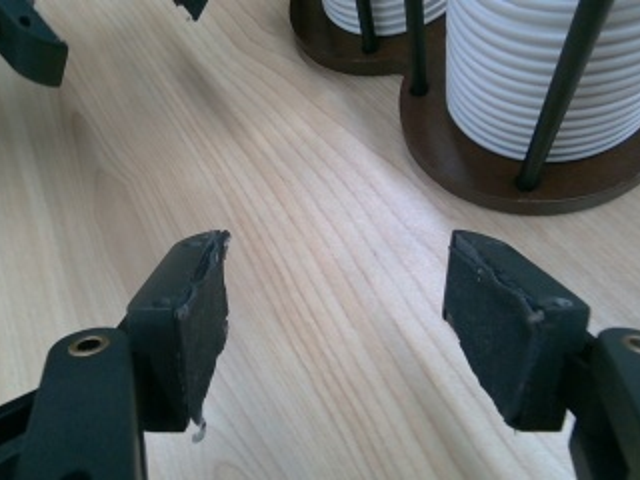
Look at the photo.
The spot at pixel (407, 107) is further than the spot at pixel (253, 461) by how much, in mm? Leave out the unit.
37

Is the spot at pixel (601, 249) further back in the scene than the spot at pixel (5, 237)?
No

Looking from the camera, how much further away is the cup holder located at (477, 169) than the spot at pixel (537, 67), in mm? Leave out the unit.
43

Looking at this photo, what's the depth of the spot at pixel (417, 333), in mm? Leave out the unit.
164

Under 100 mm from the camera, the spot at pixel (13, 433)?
Yes

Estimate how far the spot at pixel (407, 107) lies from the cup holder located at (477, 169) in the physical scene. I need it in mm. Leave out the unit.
45

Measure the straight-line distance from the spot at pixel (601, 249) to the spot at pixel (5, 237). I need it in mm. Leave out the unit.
294

